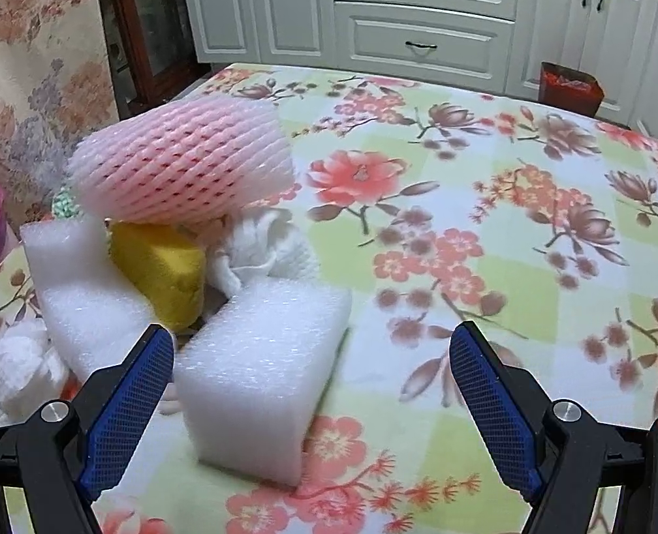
### Estimate depth: the surface at (100, 47).
519 mm

### How much distance separates the camera from the surface at (158, 385)?
103 mm

### The surface at (167, 358) and the surface at (476, 126): how much farther off is the second one?
235 mm

### If I drew a straight line from the surface at (167, 358) to the surface at (141, 477), how long would it be?
104 mm

### For my depth test, please say which of the surface at (423, 167) and the surface at (141, 477) is the farther object.
the surface at (423, 167)

### Tell me the distance from the camera to the surface at (264, 428).
144 mm

### What's the as-the-crow-flies distance from the surface at (264, 428) to the surface at (158, 385)?
55 mm

